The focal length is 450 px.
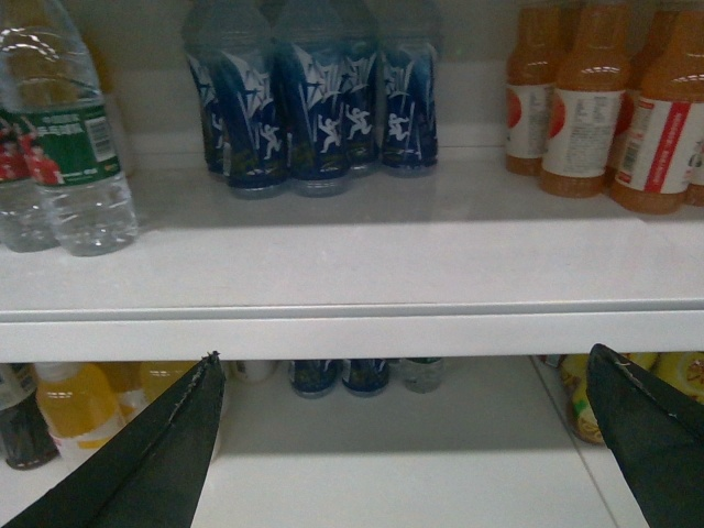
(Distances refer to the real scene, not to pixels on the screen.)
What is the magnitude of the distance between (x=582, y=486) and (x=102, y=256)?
55.0 centimetres

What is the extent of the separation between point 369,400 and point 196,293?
1.193ft

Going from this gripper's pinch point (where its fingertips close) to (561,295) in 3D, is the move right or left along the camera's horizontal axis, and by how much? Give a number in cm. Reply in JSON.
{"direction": "right", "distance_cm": 12.9}

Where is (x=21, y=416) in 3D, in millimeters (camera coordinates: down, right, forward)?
(160, -386, 497)

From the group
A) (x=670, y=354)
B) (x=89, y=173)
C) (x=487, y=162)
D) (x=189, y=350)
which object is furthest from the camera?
(x=487, y=162)

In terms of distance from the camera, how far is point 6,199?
35.2 centimetres

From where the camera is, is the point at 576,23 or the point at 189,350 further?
the point at 576,23

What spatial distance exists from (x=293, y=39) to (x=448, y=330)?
0.305 metres

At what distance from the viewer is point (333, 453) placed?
1.788 feet

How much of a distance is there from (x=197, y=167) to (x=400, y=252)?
1.155 feet

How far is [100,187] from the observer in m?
0.345

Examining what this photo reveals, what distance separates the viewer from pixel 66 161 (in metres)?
0.323

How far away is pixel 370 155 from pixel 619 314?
326 mm

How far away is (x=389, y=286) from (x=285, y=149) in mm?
237

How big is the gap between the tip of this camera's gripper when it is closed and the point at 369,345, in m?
0.208

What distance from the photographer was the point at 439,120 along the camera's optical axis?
551 mm

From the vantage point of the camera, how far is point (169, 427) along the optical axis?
2.98 inches

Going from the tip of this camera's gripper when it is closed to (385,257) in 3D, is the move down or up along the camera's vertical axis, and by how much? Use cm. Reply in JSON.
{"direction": "up", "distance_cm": 3.7}

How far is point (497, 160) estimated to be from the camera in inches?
22.47

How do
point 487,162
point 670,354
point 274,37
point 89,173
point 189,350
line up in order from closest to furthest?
1. point 189,350
2. point 89,173
3. point 274,37
4. point 670,354
5. point 487,162

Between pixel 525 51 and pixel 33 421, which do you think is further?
pixel 33 421

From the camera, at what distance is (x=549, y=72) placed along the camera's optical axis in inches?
17.75

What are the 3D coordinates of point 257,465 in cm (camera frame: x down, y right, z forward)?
(23.0, -12.5, 53.1)

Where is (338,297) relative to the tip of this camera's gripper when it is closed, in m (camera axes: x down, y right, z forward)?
(-0.007, -0.025, 0.207)

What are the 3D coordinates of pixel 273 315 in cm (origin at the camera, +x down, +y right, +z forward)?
(2.7, -6.0, 30.0)

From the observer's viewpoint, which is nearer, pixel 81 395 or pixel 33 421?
pixel 81 395

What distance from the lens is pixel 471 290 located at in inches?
12.24
